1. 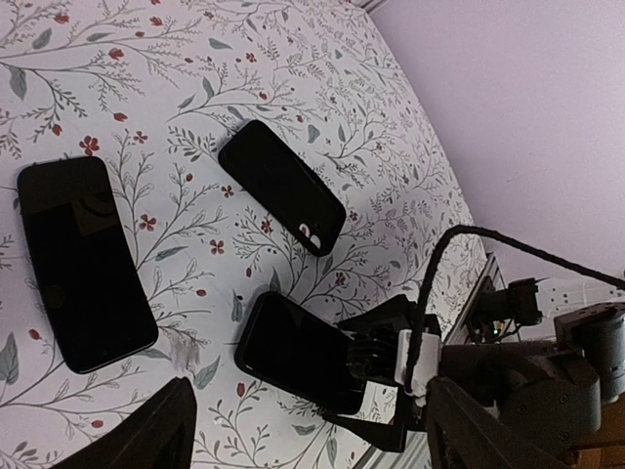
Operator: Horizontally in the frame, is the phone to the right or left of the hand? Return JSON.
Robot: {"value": "left"}
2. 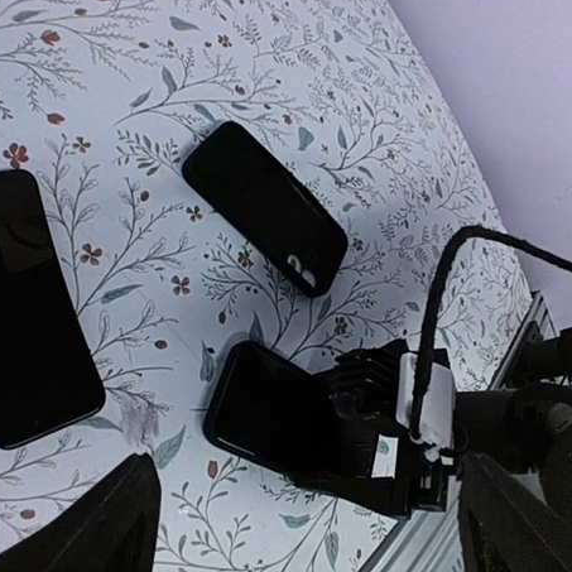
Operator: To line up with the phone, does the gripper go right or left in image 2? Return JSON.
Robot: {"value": "left"}
